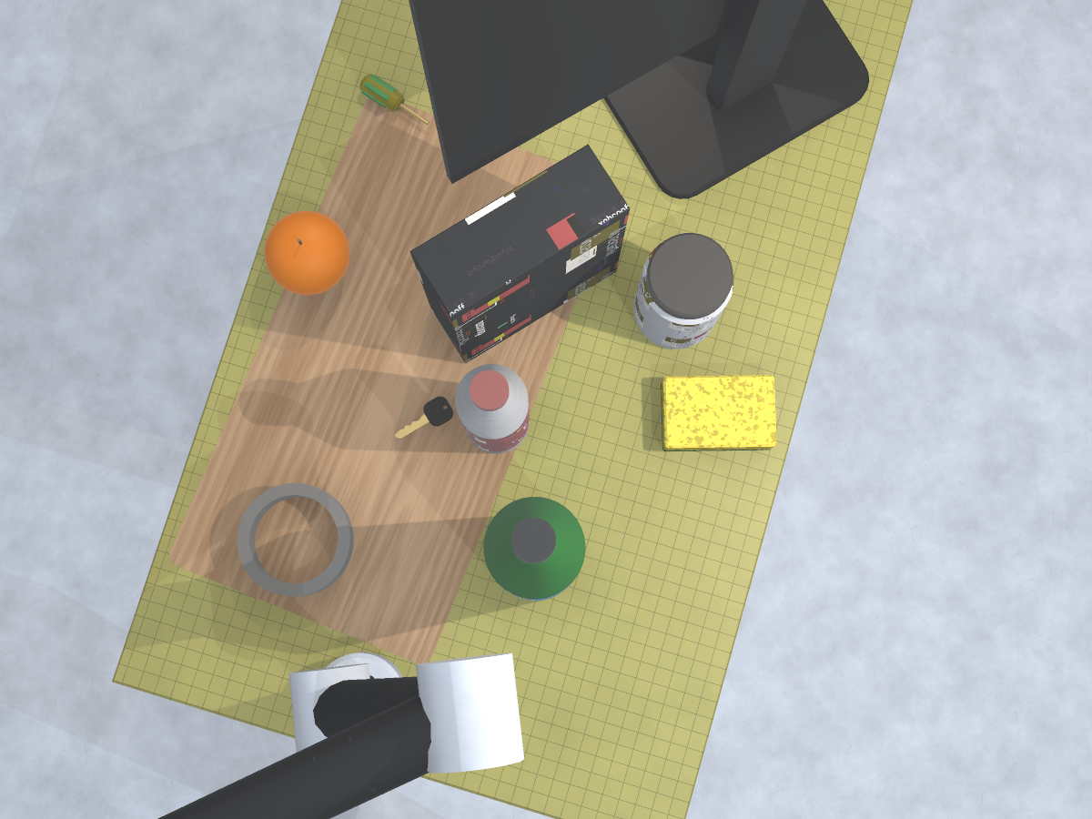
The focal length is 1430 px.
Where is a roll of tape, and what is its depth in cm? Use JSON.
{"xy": [256, 517], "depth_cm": 123.0}
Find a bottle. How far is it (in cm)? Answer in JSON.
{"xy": [493, 408], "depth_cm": 108.4}
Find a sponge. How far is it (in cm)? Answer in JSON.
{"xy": [718, 413], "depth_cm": 123.7}
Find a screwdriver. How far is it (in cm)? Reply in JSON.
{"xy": [386, 95], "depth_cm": 128.6}
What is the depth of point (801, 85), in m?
1.299
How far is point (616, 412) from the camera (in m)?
1.267
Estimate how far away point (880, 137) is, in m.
2.220
